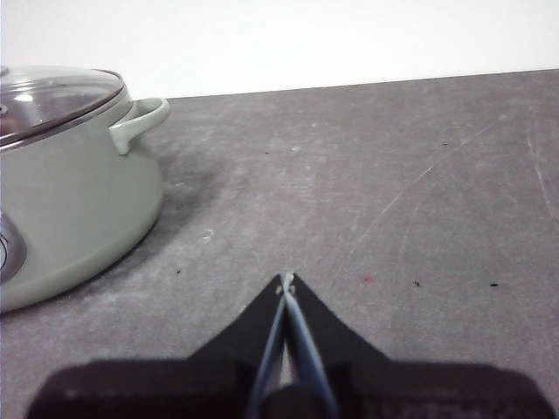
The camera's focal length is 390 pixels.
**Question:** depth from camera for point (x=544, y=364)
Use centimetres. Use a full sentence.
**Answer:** Relative to the camera, point (x=544, y=364) sits at a depth of 23.0 cm.

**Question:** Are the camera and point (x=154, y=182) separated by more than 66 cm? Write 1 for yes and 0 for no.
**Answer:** 0

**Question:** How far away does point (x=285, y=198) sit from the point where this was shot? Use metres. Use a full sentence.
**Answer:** The range from the camera to point (x=285, y=198) is 0.423 m.

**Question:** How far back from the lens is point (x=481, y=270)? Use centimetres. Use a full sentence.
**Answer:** Relative to the camera, point (x=481, y=270) sits at a depth of 29.9 cm.

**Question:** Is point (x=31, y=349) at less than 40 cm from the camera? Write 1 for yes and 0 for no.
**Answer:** 1

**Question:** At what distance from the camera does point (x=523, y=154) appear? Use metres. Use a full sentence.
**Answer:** From where the picture was taken, point (x=523, y=154) is about 0.438 m away.

